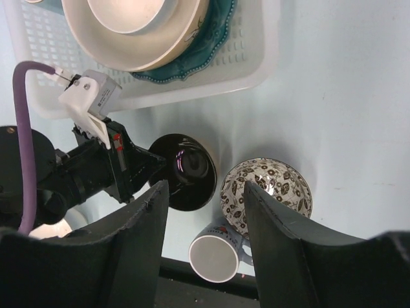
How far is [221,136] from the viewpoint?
386 mm

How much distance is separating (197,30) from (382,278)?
290mm

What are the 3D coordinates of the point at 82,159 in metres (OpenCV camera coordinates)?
(-0.129, 0.006, 0.267)

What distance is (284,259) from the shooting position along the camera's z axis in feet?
0.229

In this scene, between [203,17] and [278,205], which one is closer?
[278,205]

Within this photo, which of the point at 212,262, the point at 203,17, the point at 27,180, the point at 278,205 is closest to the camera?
the point at 278,205

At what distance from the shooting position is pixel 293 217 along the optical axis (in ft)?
0.297

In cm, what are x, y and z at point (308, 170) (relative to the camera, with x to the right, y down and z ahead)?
(14.5, 2.3, 35.3)

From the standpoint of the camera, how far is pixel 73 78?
26.3 centimetres

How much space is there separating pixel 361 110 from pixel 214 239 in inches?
9.95

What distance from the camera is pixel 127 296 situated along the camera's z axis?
2.99 inches

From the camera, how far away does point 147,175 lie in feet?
1.111

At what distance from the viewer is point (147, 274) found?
0.097 metres

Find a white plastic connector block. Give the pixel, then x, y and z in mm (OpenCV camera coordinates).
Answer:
(90,96), at (-110, -56, 245)

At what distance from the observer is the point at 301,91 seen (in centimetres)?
33.8

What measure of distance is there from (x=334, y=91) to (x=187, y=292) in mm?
412

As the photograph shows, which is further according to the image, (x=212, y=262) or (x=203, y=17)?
(x=212, y=262)

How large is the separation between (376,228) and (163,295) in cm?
38.3
